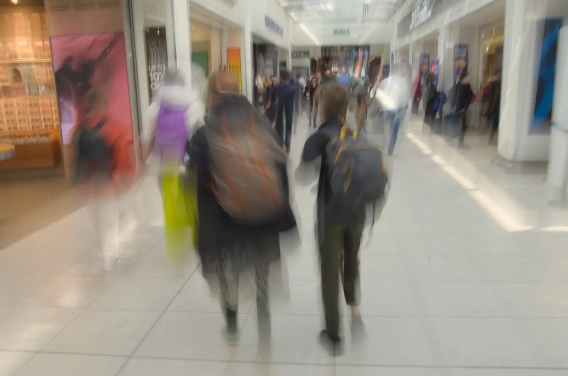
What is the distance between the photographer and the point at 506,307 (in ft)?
10.7

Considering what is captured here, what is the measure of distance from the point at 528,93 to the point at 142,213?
5.78 m

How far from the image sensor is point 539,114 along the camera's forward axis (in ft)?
24.3

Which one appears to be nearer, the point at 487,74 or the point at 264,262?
the point at 264,262

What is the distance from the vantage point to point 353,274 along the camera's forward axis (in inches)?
115

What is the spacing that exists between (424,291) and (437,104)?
31.1 feet

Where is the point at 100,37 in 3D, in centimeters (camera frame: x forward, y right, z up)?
(729, -273, 224)

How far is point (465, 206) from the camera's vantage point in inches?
225

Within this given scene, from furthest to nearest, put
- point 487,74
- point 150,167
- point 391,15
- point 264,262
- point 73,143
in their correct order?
1. point 391,15
2. point 487,74
3. point 150,167
4. point 73,143
5. point 264,262

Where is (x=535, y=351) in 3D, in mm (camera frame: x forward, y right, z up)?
(2752, 1411, -916)

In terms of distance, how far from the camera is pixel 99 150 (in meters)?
3.71

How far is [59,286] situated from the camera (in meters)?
3.80

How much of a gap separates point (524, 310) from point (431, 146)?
294 inches

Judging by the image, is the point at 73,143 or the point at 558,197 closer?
the point at 73,143

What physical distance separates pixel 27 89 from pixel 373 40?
77.9ft

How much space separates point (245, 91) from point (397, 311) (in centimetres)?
1075

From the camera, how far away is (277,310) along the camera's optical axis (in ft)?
10.8

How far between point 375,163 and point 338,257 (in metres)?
0.56

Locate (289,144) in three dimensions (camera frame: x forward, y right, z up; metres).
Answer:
(9.26, 0.10, 0.81)

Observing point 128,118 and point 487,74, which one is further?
point 487,74

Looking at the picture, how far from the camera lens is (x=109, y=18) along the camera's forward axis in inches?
286

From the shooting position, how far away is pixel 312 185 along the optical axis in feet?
23.0

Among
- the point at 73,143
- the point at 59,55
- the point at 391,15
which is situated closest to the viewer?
the point at 73,143
